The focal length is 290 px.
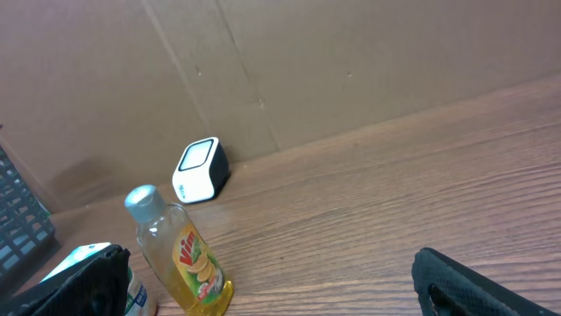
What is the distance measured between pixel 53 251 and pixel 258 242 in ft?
1.72

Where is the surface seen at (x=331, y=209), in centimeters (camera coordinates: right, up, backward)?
(7.7, -7.5, -40.8)

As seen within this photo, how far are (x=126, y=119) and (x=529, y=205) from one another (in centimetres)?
76.5

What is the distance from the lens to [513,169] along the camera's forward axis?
0.34m

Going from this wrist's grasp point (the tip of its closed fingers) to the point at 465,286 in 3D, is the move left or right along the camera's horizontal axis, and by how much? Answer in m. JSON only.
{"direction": "right", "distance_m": 0.047}

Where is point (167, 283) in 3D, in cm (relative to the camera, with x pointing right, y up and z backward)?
(-11.3, -13.0, -29.1)

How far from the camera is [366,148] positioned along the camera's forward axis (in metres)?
0.52

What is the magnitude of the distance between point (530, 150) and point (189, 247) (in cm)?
43.3

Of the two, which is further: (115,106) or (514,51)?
(115,106)

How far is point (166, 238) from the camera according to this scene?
0.901 ft

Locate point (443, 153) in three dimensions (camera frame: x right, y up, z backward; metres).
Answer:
(0.248, 0.005, -0.424)

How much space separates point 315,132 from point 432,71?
0.26 m

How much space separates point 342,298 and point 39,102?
2.776 feet

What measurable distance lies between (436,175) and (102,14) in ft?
2.28

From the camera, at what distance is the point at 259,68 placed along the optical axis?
1.916 feet

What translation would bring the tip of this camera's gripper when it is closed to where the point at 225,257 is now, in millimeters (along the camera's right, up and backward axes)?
(-74, -107, -305)

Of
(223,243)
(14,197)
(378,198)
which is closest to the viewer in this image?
(378,198)

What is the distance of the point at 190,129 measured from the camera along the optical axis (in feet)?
2.23

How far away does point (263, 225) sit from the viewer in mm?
434

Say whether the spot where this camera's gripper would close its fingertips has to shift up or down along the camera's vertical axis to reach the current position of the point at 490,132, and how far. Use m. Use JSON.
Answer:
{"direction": "up", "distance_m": 0.071}

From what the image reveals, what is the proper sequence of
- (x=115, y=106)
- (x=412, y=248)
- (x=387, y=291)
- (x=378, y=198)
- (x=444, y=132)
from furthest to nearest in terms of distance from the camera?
(x=115, y=106) → (x=444, y=132) → (x=378, y=198) → (x=412, y=248) → (x=387, y=291)

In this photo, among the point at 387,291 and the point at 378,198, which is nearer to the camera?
the point at 387,291

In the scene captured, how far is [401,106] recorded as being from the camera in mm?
575

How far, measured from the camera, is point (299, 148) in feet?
2.07

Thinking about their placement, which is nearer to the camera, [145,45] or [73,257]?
[73,257]

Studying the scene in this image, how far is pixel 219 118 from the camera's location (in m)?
0.65

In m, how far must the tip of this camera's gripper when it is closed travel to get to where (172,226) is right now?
0.21
